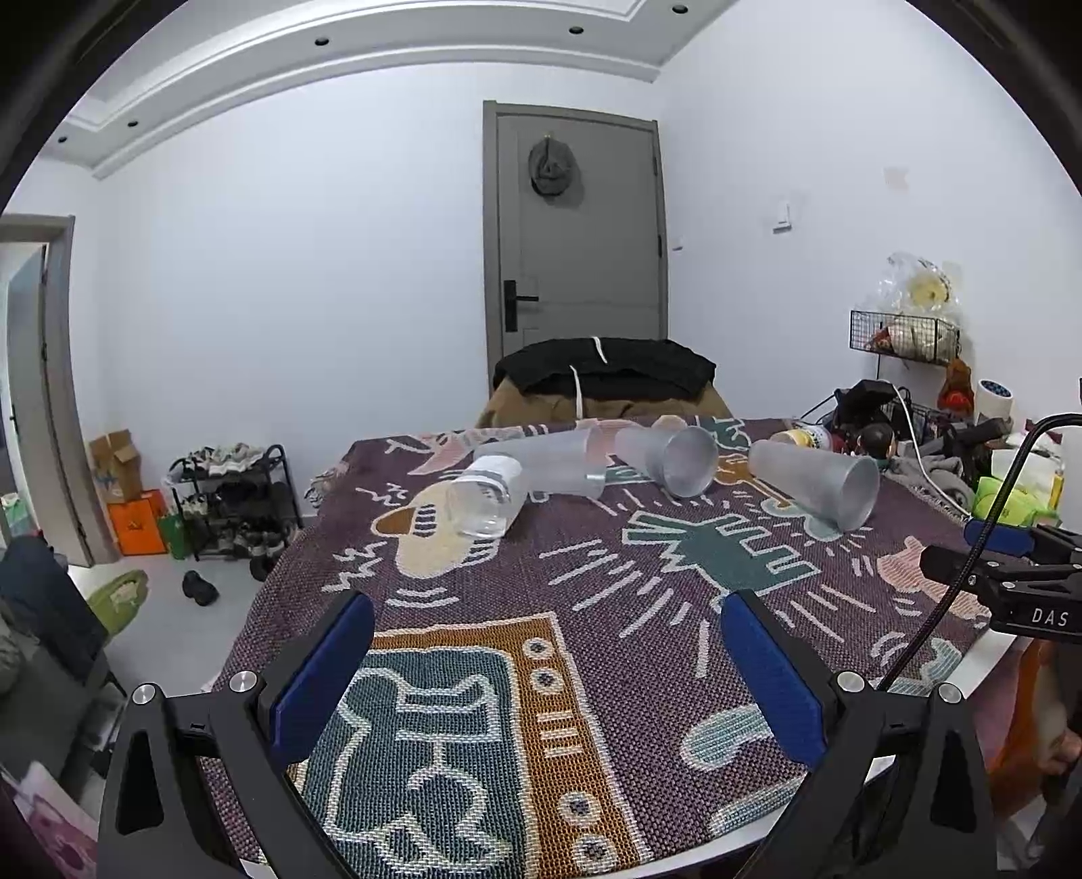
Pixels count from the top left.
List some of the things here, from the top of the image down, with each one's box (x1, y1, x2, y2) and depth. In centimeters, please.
- gray door: [489, 108, 667, 355]; 177.2 cm
- gray cap: [528, 136, 575, 197]; 147.2 cm
- black jacket: [493, 337, 715, 401]; 90.0 cm
- patterned woven tablecloth: [218, 418, 964, 879]; 22.3 cm
- clear plastic cup: [615, 426, 718, 498]; 47.5 cm
- clear plastic cup: [474, 427, 608, 499]; 45.5 cm
- clear plastic cup: [749, 440, 880, 531]; 35.5 cm
- black shoe rack: [170, 444, 303, 580]; 159.9 cm
- clear plastic cup: [447, 455, 527, 538]; 39.0 cm
- black shoe: [250, 555, 277, 582]; 148.7 cm

